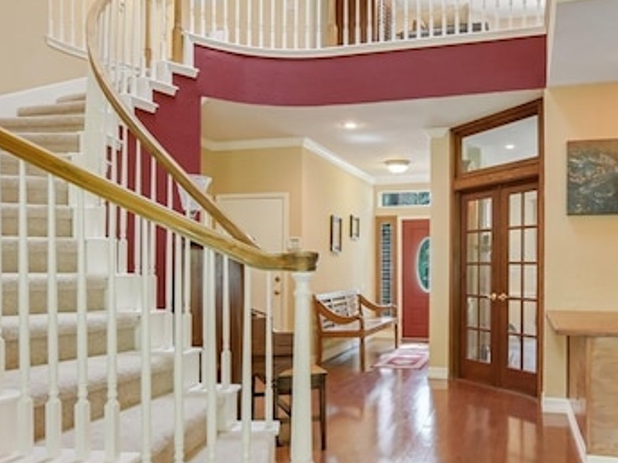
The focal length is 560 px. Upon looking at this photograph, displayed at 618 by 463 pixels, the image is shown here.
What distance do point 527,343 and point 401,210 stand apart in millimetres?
4870

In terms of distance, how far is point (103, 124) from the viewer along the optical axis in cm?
315

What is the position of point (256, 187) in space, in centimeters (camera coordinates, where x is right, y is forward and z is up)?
(-61, 669, 51)

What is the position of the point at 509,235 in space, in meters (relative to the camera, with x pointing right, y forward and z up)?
(1.94, 5.23, -0.05)

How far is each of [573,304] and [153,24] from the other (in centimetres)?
452

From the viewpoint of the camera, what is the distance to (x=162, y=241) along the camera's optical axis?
3985 mm

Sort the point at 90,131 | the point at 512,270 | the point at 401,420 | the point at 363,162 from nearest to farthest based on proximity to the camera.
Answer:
1. the point at 90,131
2. the point at 401,420
3. the point at 512,270
4. the point at 363,162

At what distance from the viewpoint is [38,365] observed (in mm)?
2253

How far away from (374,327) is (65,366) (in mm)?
4707

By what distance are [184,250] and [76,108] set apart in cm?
214

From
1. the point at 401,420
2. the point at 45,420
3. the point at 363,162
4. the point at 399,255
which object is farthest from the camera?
the point at 399,255

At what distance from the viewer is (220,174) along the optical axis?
687 cm

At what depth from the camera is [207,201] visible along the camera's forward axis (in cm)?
270

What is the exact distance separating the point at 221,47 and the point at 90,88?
6.54 feet

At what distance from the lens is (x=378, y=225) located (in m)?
9.62

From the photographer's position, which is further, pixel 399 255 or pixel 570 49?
pixel 399 255

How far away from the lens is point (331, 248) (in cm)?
738

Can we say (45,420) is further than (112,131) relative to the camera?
No

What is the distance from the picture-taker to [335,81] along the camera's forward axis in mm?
5035

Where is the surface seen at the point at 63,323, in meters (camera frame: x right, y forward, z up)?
(-1.01, 2.38, -0.39)

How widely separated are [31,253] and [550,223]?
376cm

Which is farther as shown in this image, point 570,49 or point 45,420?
point 570,49

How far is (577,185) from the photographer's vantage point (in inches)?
172
